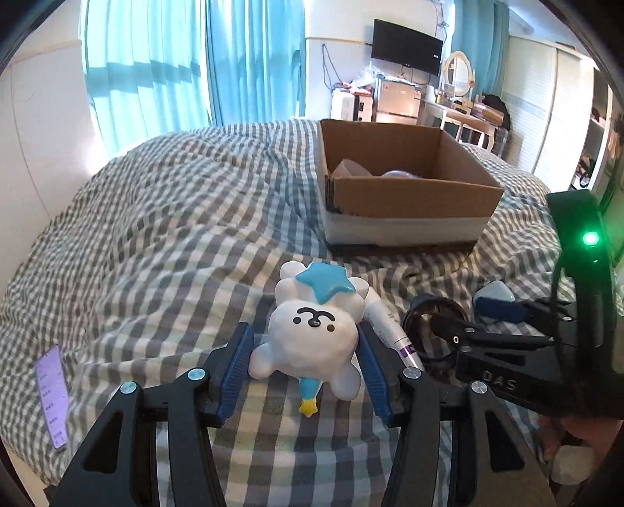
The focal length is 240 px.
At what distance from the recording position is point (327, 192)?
8.75 inches

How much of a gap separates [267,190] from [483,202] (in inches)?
11.50

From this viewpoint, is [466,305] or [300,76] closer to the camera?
[466,305]

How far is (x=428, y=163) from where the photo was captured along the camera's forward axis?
1.187ft

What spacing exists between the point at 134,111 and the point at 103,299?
1.190 metres

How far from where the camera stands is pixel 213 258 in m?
0.169

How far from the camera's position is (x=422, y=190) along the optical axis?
208 mm

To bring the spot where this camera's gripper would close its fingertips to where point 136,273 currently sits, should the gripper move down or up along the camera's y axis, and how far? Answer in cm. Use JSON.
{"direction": "up", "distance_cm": 3.0}

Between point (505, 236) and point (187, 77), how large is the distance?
1989 millimetres

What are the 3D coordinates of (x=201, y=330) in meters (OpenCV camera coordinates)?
(-0.059, 0.037, 0.129)

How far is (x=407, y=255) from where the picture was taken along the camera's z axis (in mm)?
282

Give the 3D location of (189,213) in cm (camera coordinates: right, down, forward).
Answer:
(-11.1, -5.3, 21.5)

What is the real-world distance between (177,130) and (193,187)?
1464mm

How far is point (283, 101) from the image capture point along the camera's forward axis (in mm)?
1915

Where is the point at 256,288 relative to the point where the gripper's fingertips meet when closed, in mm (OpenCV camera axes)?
(-32, -20, 33)

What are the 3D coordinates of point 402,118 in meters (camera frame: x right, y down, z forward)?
(0.866, -1.294, 1.659)

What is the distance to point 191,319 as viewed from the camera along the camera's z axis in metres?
0.132

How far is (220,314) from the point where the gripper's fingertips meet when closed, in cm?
5.0

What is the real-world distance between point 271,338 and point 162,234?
16.6 cm

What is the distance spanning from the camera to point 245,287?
6.30 inches

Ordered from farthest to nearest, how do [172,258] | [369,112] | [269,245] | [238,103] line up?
1. [238,103]
2. [369,112]
3. [269,245]
4. [172,258]

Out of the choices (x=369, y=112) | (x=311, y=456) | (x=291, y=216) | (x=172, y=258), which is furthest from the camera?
(x=369, y=112)

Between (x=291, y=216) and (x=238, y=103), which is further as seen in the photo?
(x=238, y=103)

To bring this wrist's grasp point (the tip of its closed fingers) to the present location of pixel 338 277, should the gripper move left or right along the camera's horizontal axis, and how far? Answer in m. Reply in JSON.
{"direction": "right", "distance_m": 0.019}

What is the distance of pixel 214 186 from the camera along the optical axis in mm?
270

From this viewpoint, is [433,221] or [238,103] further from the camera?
[238,103]

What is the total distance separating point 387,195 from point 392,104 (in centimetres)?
198.8
